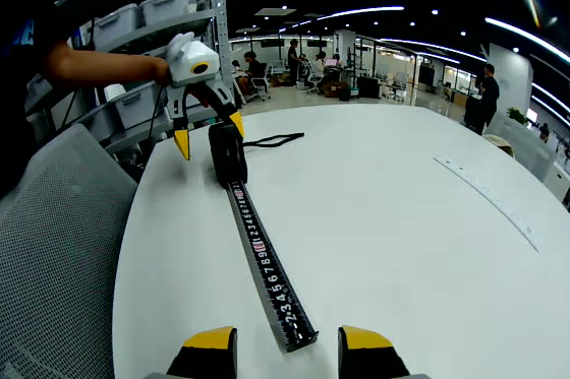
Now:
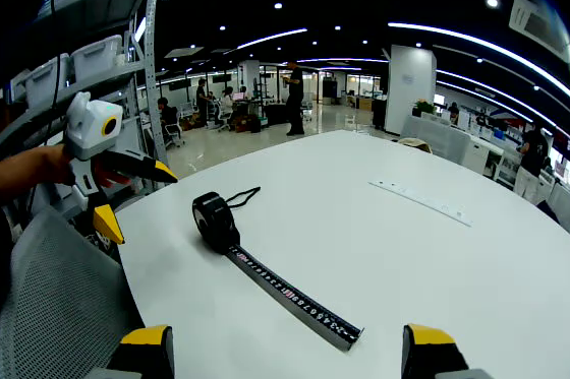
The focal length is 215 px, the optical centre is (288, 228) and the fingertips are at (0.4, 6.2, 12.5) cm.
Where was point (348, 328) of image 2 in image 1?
[302, 321]
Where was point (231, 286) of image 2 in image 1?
[212, 220]
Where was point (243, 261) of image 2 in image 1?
[236, 198]
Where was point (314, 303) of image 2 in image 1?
[280, 268]
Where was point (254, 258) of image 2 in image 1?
[250, 199]
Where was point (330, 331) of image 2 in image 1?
[276, 316]
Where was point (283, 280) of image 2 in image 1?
[263, 229]
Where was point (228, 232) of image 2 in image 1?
[235, 162]
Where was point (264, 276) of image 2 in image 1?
[245, 219]
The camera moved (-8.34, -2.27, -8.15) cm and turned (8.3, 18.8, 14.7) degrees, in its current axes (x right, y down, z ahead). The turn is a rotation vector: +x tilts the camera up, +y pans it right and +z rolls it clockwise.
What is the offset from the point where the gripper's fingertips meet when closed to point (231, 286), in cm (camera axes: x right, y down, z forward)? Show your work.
Same point in image 1: (212, 220)
Lens distortion: small
With the camera's turn undone = (212, 220) rotated by (-8.3, -18.8, -14.7) degrees = (122, 287)
Parallax in x = 122 - 231 = -109 px
Pixels from centre = 122 - 288 = -166 px
Depth = (focal length * move right - pixels from centre * move ahead) / parallax = (215 * (-8.34) - (-166) * (-8.15)) / (-109) = (-1793.1 - 1352.9) / (-109) = -3146 / (-109) = 28.9 cm
Right of the camera ~ -8.1 cm
Down from the camera ~ 8.1 cm
Offset = (right, down, depth) - fingertips = (-8.1, 8.1, 28.9) - (0.4, 6.2, 12.5) = (-8.5, 1.9, 16.4) cm
Is that point where the fingertips would close? no
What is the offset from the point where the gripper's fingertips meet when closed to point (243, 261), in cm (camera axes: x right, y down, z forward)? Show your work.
Same point in image 1: (236, 198)
Lens distortion: small
With the camera's turn undone = (236, 198) rotated by (-8.3, -18.8, -14.7) degrees = (150, 253)
Parallax in x = 150 - 243 = -93 px
Pixels from centre = 150 - 288 = -138 px
Depth = (focal length * move right - pixels from centre * move ahead) / parallax = (215 * (-8.34) - (-138) * (-8.15)) / (-93) = (-1793.1 - 1124.7) / (-93) = -2917.8 / (-93) = 31.4 cm
Right of the camera ~ -6.7 cm
Down from the camera ~ 5.0 cm
Offset = (right, down, depth) - fingertips = (-6.7, 5.0, 31.4) - (0.4, 6.2, 12.5) = (-7.1, -1.2, 18.9) cm
Is that point where the fingertips would close? no
